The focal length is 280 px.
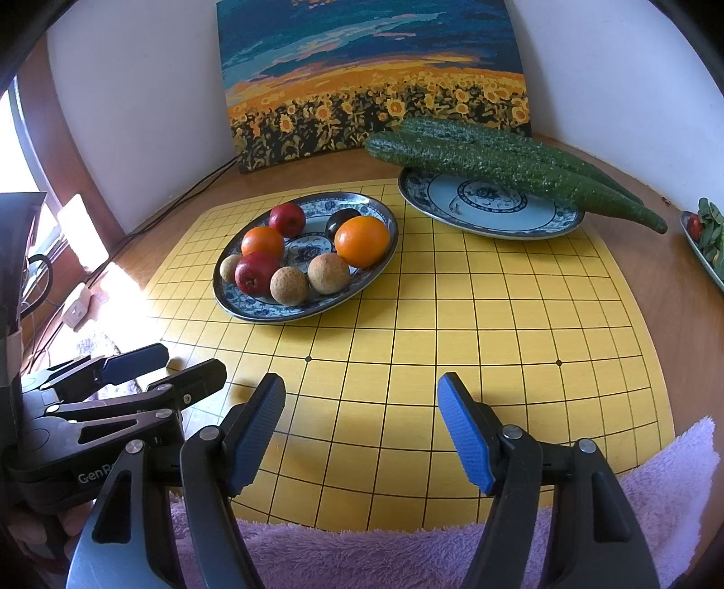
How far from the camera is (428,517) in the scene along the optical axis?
0.091m

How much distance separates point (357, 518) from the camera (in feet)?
0.314

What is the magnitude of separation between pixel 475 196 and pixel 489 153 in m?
0.044

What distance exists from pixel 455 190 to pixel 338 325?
0.559ft

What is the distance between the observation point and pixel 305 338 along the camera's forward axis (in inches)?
6.49

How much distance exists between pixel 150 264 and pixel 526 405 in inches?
16.38

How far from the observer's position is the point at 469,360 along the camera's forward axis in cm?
13.6

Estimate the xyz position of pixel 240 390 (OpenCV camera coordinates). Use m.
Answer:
(-0.073, 0.051, 0.148)

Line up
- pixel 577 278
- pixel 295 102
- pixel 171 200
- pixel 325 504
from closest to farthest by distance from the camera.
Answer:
pixel 325 504, pixel 577 278, pixel 295 102, pixel 171 200

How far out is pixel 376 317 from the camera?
16.6 cm

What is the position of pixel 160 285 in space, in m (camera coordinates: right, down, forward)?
(-0.218, -0.020, 0.241)

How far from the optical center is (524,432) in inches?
2.69

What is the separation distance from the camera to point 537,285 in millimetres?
157

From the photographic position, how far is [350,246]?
0.166 meters

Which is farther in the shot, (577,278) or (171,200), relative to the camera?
(171,200)

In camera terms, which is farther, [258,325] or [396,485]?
[258,325]

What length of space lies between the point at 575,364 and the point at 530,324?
3.7 centimetres

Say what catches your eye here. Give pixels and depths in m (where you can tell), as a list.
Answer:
- purple towel (656, 490)
- blue patterned plate (254, 309): 0.175 m
